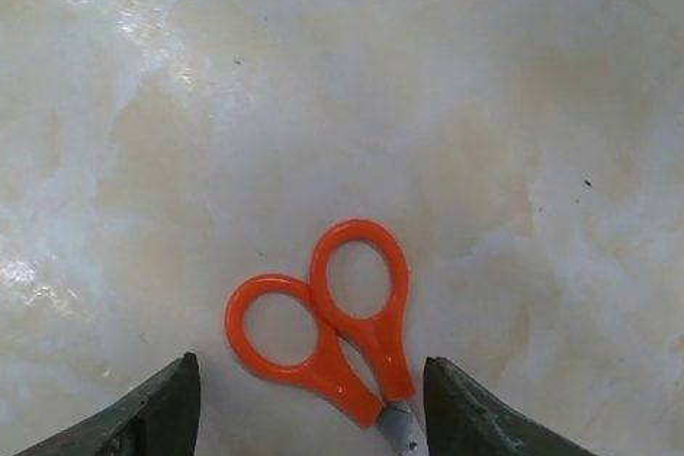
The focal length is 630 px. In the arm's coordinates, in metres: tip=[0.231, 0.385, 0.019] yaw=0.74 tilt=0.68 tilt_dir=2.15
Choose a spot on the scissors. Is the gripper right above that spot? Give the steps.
Scissors: pixel (323, 373)
Going straight down, the gripper lands at: (306, 370)
Gap right in the picture ~ 0.004 m
Gap up in the picture ~ -0.001 m
Picture right, in the arm's axes = (cos(yaw), sin(yaw)) = (cos(0.74), sin(0.74)) = (0.738, 0.674)
Picture up, in the arm's axes = (-sin(yaw), cos(yaw)) = (-0.674, 0.738)
Move = gap right * picture right + gap up * picture up = 0.004 * (0.738, 0.674) + (-0.001) * (-0.674, 0.738) = (0.004, 0.002) m
Goal = tip + move = (0.231, 0.385) + (0.004, 0.002) = (0.235, 0.387) m
Length of the move = sqrt(0.004**2 + 0.002**2) = 0.004 m
Lined up (within 0.02 m)? 0.004 < 0.02, so yes
